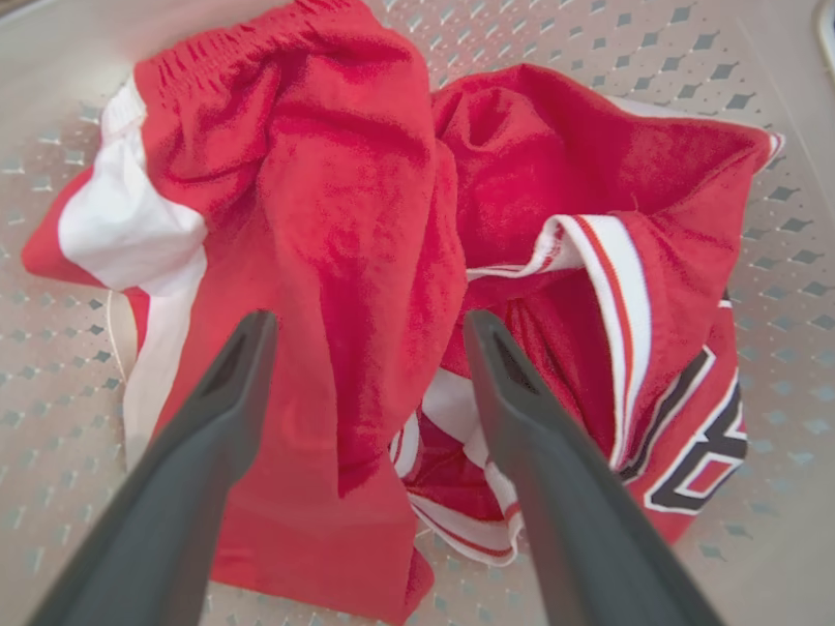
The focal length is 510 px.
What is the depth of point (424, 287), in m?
0.150
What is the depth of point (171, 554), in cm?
6.1
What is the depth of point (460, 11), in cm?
18.0
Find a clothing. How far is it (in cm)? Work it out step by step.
Position in the image: (331, 198)
Edges: (50, 211), (740, 437)
Apparent size = √((740 - 50)² + (437 - 211)²) = 726 px
True size ≈ 22.0 cm
Depth = focal length × true size / apparent size = 510 × 22.0 / 726 = 15.5 cm
